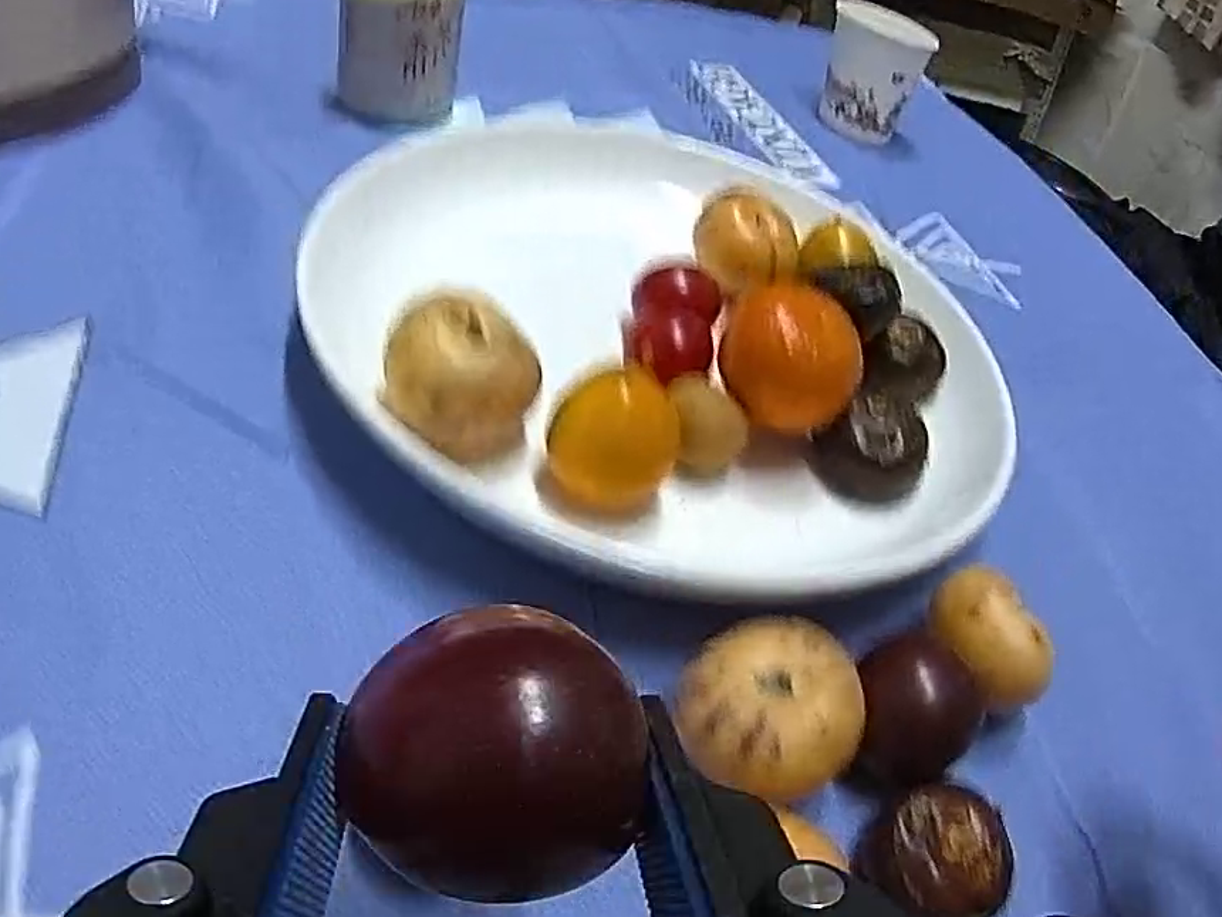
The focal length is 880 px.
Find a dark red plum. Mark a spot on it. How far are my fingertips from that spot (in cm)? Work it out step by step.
Where the fingertips would meet: at (487, 725), depth ≈ 13.1 cm
Dark red plum: at (492, 748), depth ≈ 9.4 cm
Forward = object depth − fingertip depth = 9.4 − 13.1 = -3.7 cm
Right of the fingertips ≈ 0.1 cm
Down from the fingertips ≈ -0.7 cm
Total distance = √(forward² + right² + down²) = √((-3.7)² + 0.1² + (-0.7)²) = 3.8 cm
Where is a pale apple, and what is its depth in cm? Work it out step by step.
Pixel: (461, 374)
Edge pixels: (383, 353), (534, 399)
Size in the image = √((534 − 383)² + (399 − 353)²) = 158 px
Actual size ≈ 4.4 cm
Depth = focal length × actual size / size in the image = 880 × 4.4 / 158 = 24.5 cm
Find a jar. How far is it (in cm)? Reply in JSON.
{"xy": [399, 31], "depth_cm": 39.1}
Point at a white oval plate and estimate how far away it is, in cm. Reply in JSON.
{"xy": [485, 212], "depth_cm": 34.8}
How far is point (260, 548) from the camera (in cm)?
23.9
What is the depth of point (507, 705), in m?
0.10
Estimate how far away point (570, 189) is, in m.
0.37
